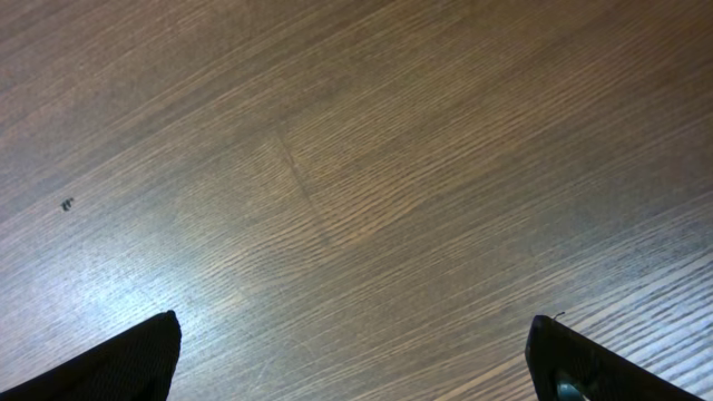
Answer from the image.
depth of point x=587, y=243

24.3 cm

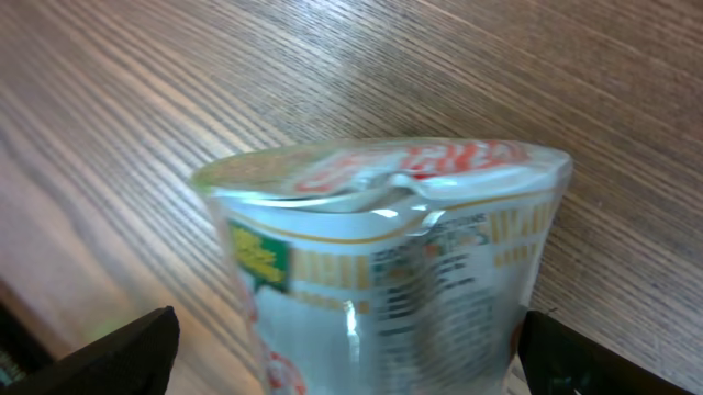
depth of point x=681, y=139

11.3 cm

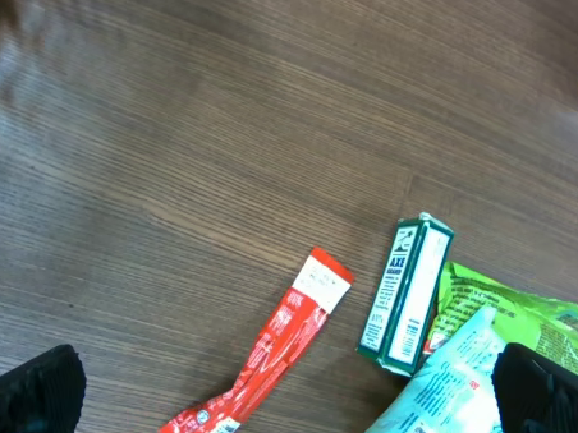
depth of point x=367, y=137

29.7 cm

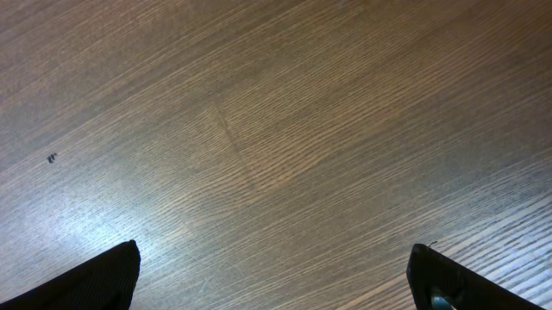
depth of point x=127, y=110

27.7 cm

